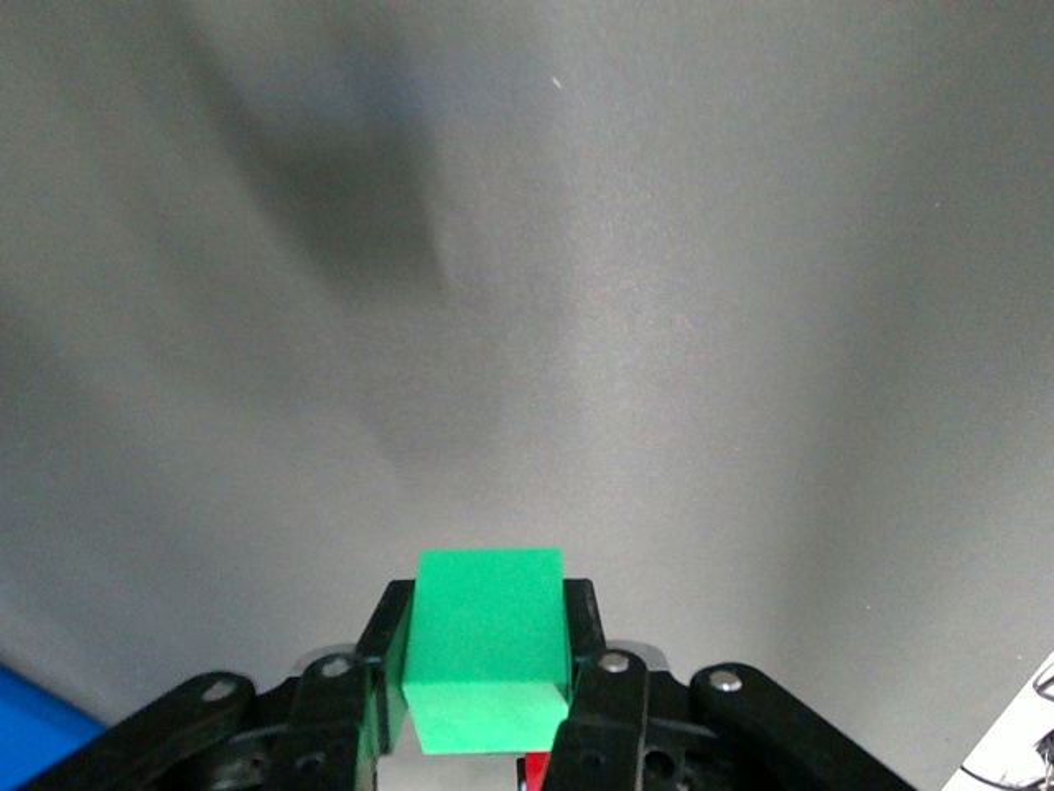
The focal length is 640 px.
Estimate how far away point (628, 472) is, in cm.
27.6
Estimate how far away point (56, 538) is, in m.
0.273
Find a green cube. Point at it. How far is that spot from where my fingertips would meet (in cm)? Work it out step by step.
Where the fingertips would meet: at (492, 644), depth ≈ 16.4 cm
Green cube: at (488, 643), depth ≈ 13.8 cm
Forward = object depth - fingertip depth = 13.8 - 16.4 = -2.6 cm
Right of the fingertips ≈ 0.1 cm
Down from the fingertips ≈ -1.0 cm
Distance = sqrt(forward^2 + right^2 + down^2) = sqrt((-2.6)^2 + 0.1^2 + (-1.0)^2) = 2.8 cm
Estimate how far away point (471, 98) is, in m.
0.171
